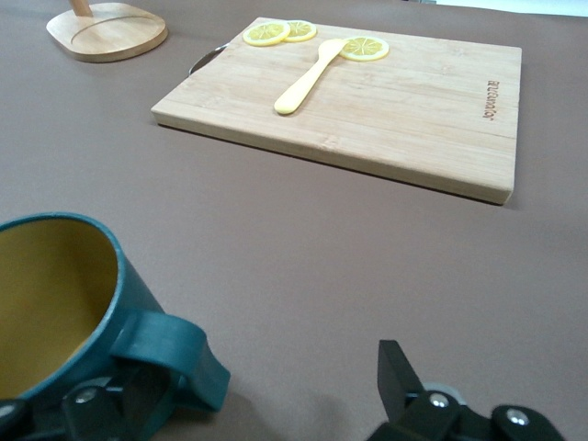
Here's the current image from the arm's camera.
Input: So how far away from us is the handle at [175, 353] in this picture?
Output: 12.2 centimetres.
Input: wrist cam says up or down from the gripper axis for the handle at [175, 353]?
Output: Up.
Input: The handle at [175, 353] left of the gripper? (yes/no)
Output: Yes.
